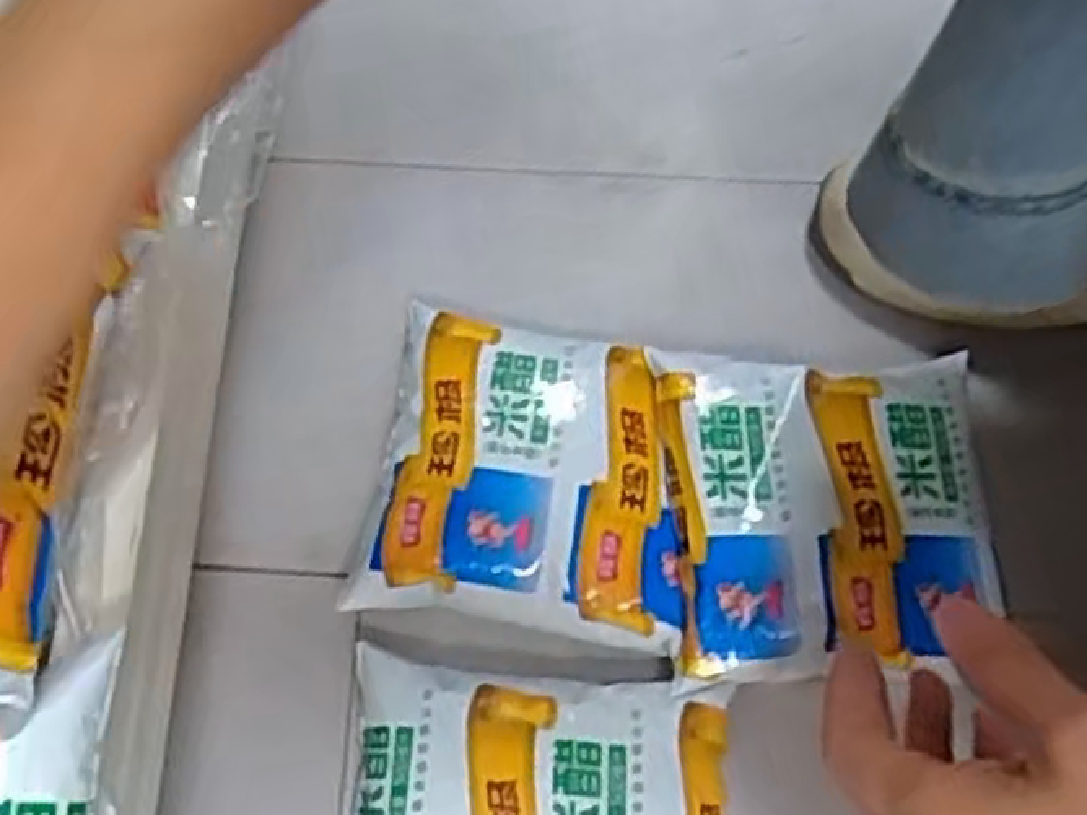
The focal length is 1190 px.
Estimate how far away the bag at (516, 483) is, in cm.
50.4
